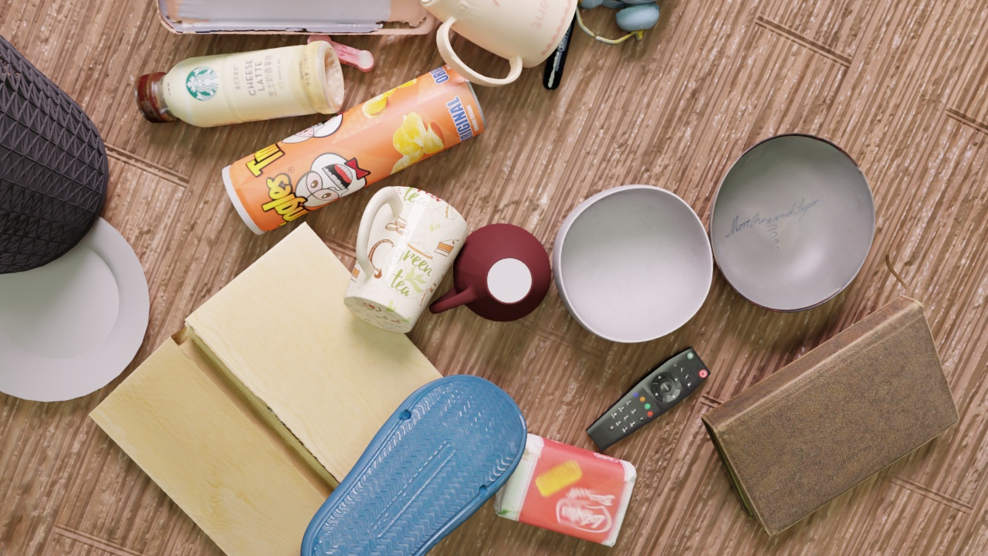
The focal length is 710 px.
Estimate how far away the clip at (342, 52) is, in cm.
60.5
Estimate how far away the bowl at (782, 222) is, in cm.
62.3
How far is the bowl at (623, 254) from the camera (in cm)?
61.4
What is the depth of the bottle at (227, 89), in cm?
57.7
